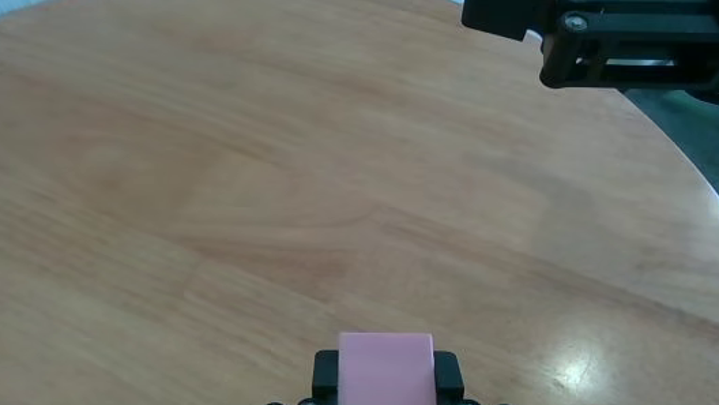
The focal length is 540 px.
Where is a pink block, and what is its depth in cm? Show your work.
Pixel: (387, 393)
Edges: (338, 391), (435, 391)
Apparent size = 435 − 338 = 97 px
Physical size ≈ 2.8 cm
Distance from the camera = focal length × physical size / apparent size = 540 × 2.8 / 97 = 15.6 cm
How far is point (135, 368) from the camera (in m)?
0.252
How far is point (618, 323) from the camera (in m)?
0.279
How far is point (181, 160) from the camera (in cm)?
33.1
